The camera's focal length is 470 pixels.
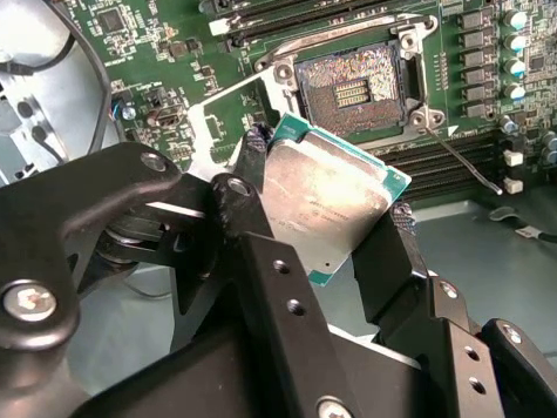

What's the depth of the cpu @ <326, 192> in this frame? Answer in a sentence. From the viewpoint of this photo, the cpu @ <326, 192> is 0.142 m away.
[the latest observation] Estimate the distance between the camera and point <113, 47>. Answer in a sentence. The image puts point <113, 47> at a depth of 0.267 m.
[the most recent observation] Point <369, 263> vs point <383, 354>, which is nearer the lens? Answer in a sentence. For point <369, 263> versus point <383, 354>, closer to the camera is point <383, 354>.
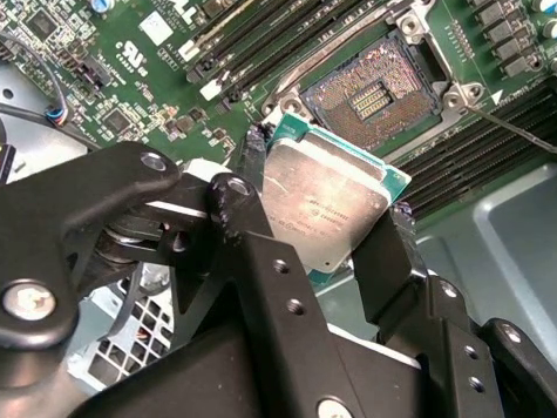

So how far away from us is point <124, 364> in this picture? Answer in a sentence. Measured from the camera, point <124, 364> is 0.287 m away.
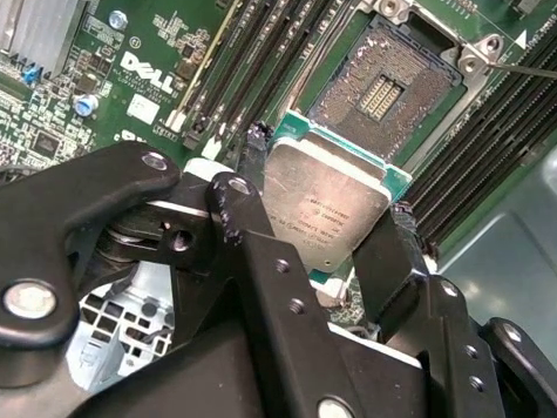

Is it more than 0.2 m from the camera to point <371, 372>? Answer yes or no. no
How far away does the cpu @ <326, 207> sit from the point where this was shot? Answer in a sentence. From the lens, the cpu @ <326, 207> is about 0.149 m away.
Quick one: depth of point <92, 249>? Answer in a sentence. The range from the camera to point <92, 249> is 0.095 m.
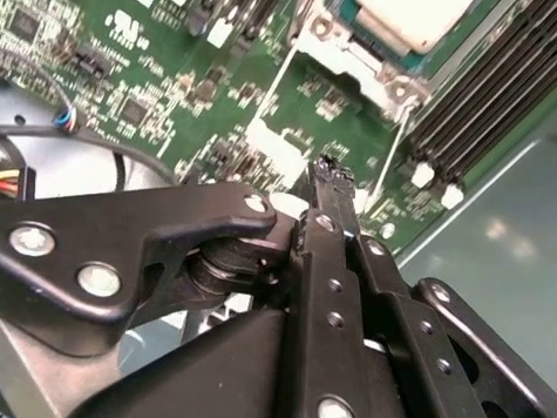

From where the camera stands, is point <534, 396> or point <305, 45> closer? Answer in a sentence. In the comparison between point <534, 396> and point <305, 45>, the closer to the camera is point <534, 396>.
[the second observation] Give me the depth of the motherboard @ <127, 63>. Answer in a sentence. In camera coordinates, the motherboard @ <127, 63> has a depth of 0.246 m.
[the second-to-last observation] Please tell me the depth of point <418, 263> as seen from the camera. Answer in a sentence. Point <418, 263> has a depth from the camera of 0.130 m.
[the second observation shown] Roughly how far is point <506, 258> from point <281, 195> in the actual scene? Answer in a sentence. The straight-line distance between point <506, 258> and point <281, 195> is 0.154 m.
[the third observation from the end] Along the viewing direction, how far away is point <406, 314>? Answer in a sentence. The z-distance from the camera to point <406, 314> is 0.118 m.
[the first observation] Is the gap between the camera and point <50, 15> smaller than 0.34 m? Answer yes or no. yes
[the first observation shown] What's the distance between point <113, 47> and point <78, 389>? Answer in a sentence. Measured point to point, point <113, 47> and point <78, 389> are 0.243 m apart.
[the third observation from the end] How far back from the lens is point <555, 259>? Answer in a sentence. Point <555, 259> appears at a camera distance of 0.221 m.
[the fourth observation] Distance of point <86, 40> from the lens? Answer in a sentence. Point <86, 40> is at a depth of 0.212 m.
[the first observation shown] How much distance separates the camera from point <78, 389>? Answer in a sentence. The distance from the camera to point <78, 389> is 0.064 m.
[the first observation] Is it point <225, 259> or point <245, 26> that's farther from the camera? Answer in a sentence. Between point <225, 259> and point <245, 26>, the one lying at greater depth is point <245, 26>.
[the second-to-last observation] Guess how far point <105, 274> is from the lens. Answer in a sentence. Point <105, 274> is at a depth of 0.107 m.
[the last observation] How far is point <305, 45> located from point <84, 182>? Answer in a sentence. Point <305, 45> and point <84, 182> are 0.150 m apart.
